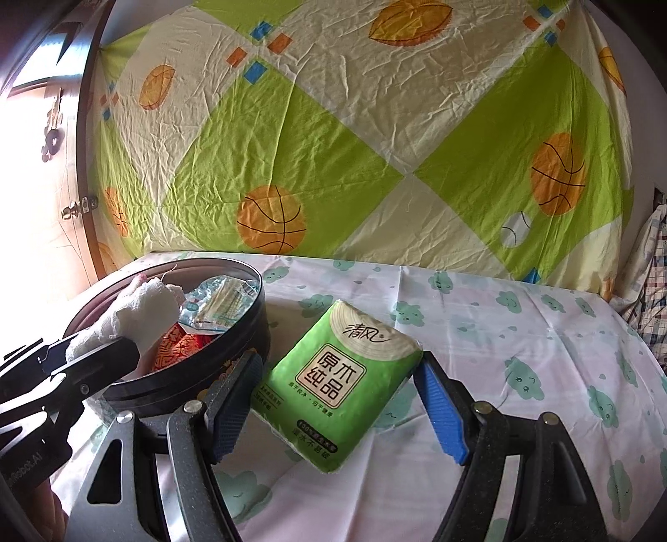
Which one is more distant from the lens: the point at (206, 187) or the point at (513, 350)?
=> The point at (206, 187).
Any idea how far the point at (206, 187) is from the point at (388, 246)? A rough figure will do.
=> Approximately 0.38 metres.
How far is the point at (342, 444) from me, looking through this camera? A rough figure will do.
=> Approximately 0.08 metres.
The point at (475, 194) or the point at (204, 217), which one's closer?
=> The point at (475, 194).
